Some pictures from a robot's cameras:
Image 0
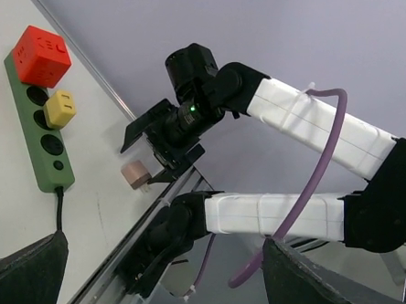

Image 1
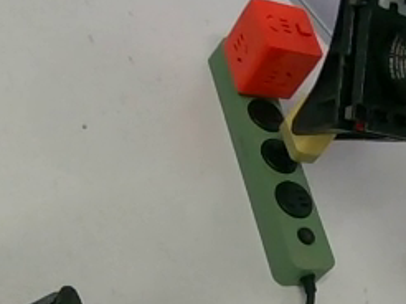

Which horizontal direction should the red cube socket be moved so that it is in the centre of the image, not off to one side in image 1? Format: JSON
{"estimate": "left"}
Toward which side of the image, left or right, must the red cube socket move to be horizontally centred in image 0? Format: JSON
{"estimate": "right"}
